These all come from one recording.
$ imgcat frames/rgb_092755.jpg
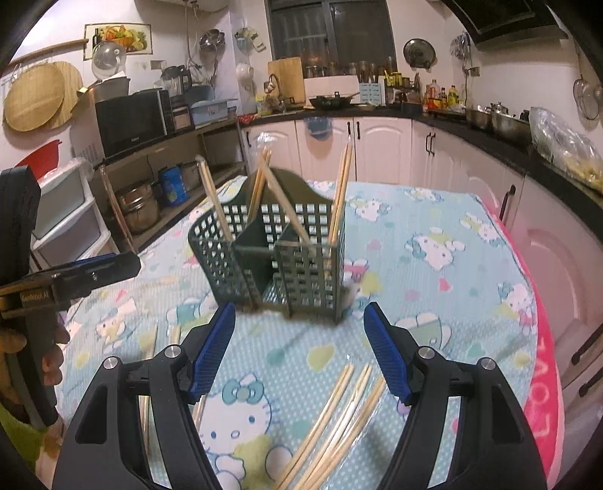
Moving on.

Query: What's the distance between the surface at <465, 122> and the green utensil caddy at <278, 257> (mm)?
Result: That's roughly 1061 mm.
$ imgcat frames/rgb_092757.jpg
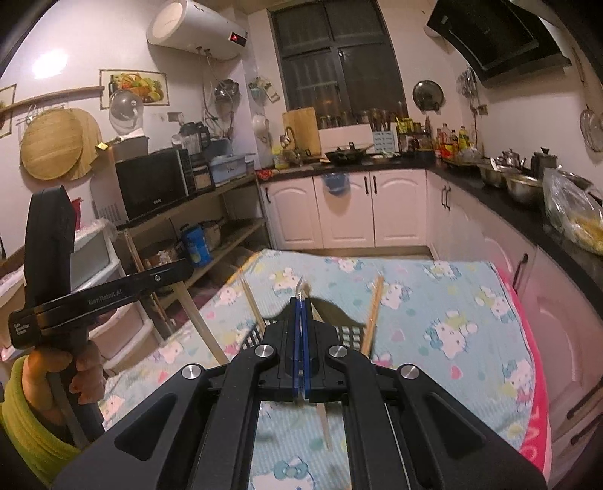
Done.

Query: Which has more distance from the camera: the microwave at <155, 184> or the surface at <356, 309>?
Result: The microwave at <155, 184>, I'd say.
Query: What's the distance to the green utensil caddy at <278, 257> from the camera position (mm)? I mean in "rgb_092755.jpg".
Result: Around 230 mm.
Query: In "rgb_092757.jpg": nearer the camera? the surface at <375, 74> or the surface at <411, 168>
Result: The surface at <411, 168>, I think.
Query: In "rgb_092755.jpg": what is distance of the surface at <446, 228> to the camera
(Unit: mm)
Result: I'd estimate 389 mm.
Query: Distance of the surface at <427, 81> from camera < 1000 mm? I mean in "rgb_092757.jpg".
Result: no
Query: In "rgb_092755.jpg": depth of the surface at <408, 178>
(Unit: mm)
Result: I'd estimate 1491 mm.
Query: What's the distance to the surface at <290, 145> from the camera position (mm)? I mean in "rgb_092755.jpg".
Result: It's 1566 mm away.
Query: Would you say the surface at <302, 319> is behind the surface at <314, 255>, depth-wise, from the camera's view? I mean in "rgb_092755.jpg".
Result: yes
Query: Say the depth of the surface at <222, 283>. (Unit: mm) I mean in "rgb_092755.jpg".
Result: About 287 mm.
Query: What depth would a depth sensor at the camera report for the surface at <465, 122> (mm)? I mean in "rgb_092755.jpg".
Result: 714 mm, roughly.
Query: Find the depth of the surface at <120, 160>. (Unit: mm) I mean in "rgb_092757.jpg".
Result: The depth is 686 mm.
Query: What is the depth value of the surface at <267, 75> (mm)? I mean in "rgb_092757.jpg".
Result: Around 1796 mm.
